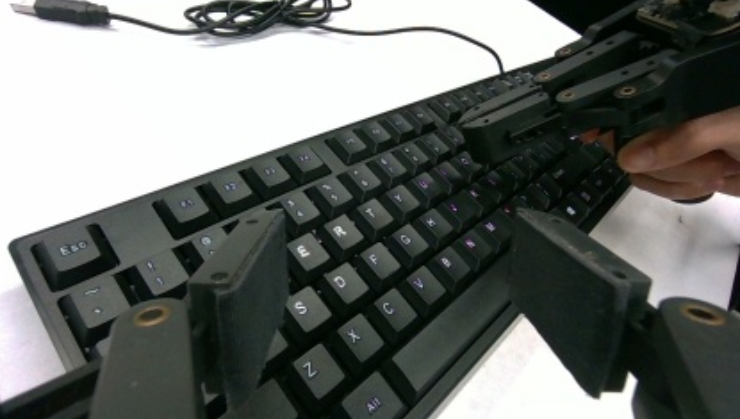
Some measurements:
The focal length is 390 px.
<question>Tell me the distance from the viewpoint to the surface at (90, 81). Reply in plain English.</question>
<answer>The range from the camera to the surface at (90, 81) is 20 centimeters.</answer>
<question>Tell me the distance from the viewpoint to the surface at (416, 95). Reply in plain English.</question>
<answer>From the lens, the surface at (416, 95) is about 29 centimeters away.</answer>
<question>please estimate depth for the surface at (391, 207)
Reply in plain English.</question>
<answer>Seen from the camera, the surface at (391, 207) lies at a depth of 18 centimeters.</answer>
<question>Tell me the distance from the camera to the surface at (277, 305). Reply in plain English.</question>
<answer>The camera is separated from the surface at (277, 305) by 9 centimeters.</answer>
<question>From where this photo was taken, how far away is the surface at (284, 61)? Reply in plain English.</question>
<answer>From the lens, the surface at (284, 61) is about 26 centimeters away.</answer>
